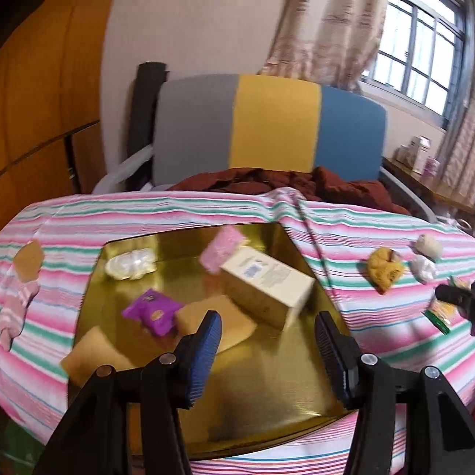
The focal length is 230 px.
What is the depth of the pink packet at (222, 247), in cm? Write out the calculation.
Actual span ≈ 6.9 cm
Edge pixels: (204, 268), (238, 229)
Span in the image = √((238 - 204)² + (268 - 229)²) = 52 px
Depth = focal length · actual span / span in the image = 230 · 6.9 / 52 = 30.5 cm
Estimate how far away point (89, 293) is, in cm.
20.9
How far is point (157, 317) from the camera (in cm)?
22.5
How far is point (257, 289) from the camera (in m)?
0.245
